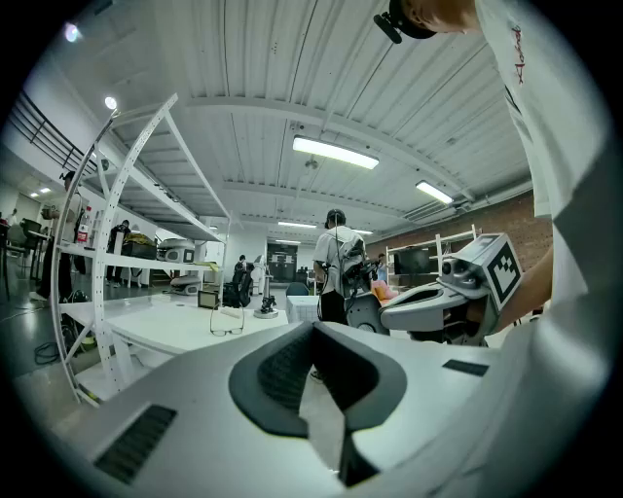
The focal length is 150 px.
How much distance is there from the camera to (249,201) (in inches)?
147.44

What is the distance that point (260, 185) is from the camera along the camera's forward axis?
9.931 feet

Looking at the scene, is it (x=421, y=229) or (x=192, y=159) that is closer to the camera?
(x=192, y=159)

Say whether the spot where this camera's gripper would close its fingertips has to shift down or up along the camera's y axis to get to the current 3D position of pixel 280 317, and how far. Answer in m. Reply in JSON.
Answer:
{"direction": "down", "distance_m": 0.365}

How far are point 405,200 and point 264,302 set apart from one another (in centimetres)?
411.0

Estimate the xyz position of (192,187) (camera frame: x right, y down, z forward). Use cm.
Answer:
(-126.9, -64.0, 126.2)

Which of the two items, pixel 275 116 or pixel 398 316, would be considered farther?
pixel 275 116

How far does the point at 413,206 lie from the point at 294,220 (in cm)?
363.7

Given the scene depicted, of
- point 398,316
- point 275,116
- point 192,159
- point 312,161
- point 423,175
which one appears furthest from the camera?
point 423,175

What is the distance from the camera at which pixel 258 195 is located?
348.4 centimetres

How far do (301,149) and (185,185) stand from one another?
1.40 m

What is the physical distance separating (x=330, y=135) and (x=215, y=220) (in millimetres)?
4265

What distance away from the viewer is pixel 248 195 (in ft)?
11.36

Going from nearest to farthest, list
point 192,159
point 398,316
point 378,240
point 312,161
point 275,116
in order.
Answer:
point 398,316 → point 192,159 → point 275,116 → point 312,161 → point 378,240

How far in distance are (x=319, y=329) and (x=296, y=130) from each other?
235.0cm

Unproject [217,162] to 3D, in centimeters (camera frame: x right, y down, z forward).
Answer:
(-173.4, -156.7, 225.4)

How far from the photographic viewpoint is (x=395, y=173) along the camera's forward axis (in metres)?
2.46

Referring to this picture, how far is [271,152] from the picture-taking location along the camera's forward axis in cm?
213.7

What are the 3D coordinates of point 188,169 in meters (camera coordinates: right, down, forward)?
(-1.079, -0.682, 0.986)

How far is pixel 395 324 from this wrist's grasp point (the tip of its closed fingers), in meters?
0.10

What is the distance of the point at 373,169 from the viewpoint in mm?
2458

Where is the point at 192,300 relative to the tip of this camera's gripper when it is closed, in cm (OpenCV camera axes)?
(-136.1, 55.7, 125.0)

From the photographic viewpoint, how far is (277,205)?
13.086 feet

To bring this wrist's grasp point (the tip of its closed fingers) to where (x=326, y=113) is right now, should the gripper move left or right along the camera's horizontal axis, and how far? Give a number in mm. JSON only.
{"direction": "right", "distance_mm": 175}

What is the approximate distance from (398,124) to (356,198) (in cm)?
217.3

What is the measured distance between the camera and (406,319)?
0.14 meters

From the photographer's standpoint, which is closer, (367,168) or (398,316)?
(398,316)
